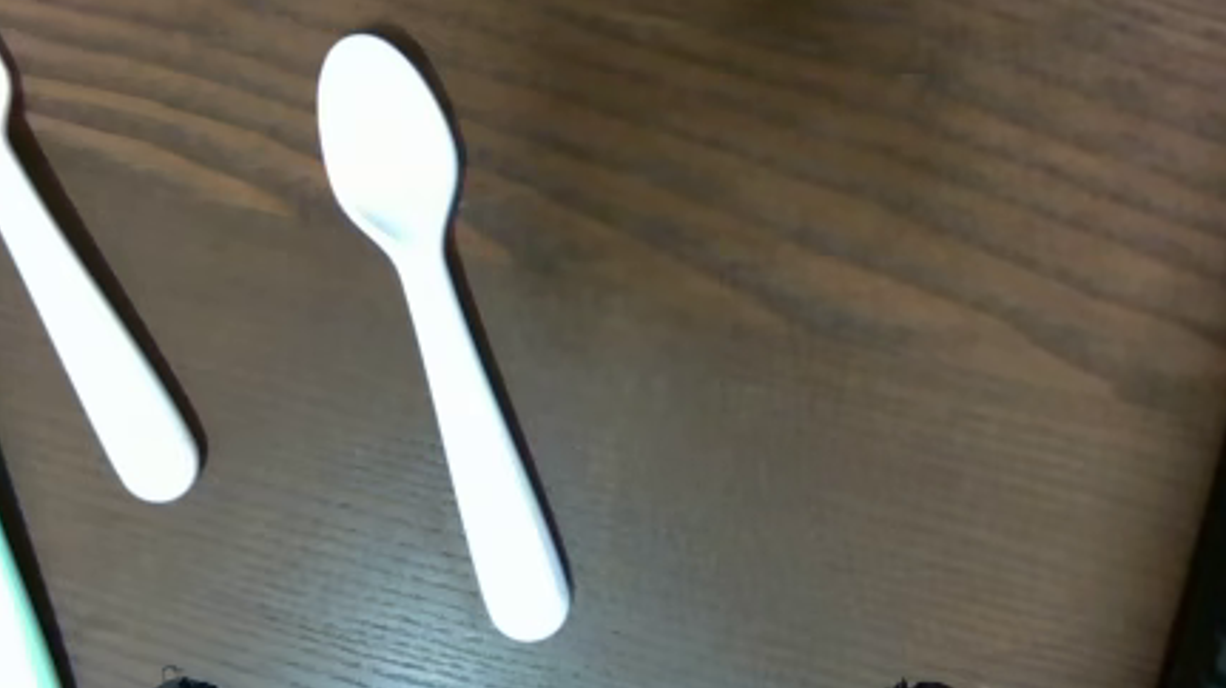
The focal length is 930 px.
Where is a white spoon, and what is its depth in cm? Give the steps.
Location: (388, 143)
Edges: (350, 35), (550, 634)
Size in pixels = sqrt((550 - 350)**2 + (634 - 35)**2) = 632 px
True size ~ 16.3 cm
Distance = focal length * true size / size in pixels = 930 * 16.3 / 632 = 24.0 cm
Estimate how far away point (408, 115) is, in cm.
23.4
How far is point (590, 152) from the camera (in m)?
0.24
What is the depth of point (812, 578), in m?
0.25
